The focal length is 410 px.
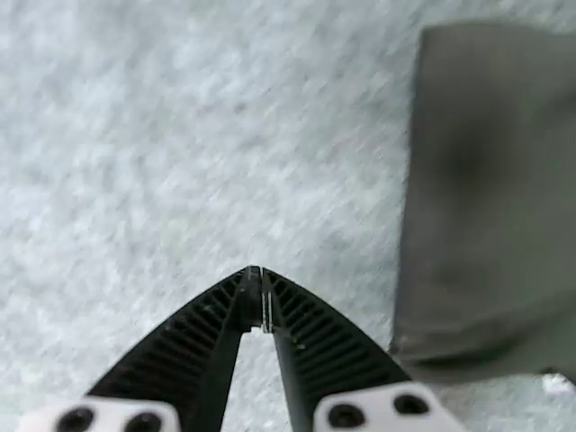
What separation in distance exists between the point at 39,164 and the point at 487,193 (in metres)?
0.175

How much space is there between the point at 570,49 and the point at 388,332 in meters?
0.145

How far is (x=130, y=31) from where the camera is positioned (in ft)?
0.444

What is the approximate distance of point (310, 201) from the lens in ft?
0.560

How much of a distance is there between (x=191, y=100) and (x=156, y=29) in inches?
0.99

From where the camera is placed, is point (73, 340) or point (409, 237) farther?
point (73, 340)

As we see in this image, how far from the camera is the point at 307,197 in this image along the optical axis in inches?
6.68

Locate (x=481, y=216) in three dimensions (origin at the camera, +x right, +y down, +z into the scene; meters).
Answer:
(0.083, 0.002, 0.167)

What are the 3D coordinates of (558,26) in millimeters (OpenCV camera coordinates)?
(94, -62, 137)

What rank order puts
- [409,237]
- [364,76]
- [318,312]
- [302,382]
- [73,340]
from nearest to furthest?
[302,382]
[318,312]
[364,76]
[409,237]
[73,340]

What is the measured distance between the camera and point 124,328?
20.7 centimetres

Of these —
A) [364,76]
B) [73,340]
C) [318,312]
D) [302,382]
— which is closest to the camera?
[302,382]

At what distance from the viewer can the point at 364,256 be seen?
0.612 feet

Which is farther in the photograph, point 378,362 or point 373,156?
point 373,156

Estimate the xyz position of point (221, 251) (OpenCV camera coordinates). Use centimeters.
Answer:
(-2.5, 1.8, 18.4)

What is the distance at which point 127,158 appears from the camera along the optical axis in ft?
0.522

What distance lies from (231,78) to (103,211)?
3.08 inches

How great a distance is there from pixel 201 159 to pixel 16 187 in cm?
7.6

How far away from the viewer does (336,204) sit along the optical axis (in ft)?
0.564

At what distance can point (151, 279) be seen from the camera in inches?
7.52

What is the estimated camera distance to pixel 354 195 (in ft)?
0.557

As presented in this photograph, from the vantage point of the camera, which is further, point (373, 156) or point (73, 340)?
point (73, 340)
